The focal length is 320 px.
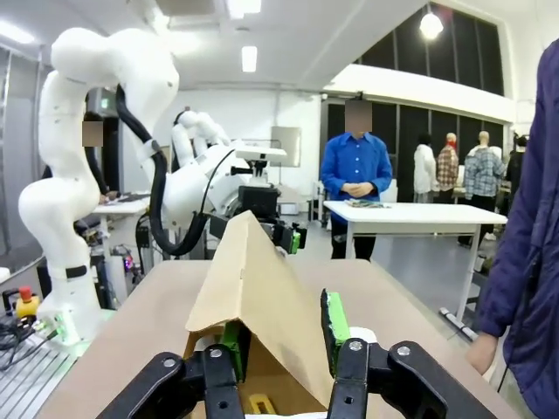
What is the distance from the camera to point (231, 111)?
5678 millimetres

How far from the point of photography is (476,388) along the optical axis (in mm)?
335

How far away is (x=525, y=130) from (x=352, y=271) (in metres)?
6.701

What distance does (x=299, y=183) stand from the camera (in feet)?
19.479

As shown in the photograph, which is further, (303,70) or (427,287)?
(303,70)

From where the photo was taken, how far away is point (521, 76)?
15.312 ft

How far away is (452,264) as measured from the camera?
135.59 inches

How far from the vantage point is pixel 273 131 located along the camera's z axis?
577.8 centimetres

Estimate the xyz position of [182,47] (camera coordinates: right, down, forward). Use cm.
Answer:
(-120.8, -211.7, 345.5)

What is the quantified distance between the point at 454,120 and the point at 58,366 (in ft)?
22.507

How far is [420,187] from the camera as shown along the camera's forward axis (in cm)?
482.2

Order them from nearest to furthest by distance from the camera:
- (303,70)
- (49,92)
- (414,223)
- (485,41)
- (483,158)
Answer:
(49,92), (414,223), (483,158), (303,70), (485,41)

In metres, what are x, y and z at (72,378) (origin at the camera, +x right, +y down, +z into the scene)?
(-0.292, 0.227, 0.337)

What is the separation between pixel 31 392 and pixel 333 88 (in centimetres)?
594.8

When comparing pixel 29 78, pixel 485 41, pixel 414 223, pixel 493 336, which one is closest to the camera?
pixel 493 336

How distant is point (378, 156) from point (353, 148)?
0.625 feet

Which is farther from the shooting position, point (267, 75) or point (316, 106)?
point (316, 106)

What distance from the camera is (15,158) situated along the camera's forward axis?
2684 mm

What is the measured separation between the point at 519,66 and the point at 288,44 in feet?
16.545

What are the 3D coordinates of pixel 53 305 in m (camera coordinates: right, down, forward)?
(-0.537, 0.209, 0.600)

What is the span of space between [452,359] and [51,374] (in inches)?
30.10

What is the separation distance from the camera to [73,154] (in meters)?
0.600

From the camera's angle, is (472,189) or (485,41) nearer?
(472,189)
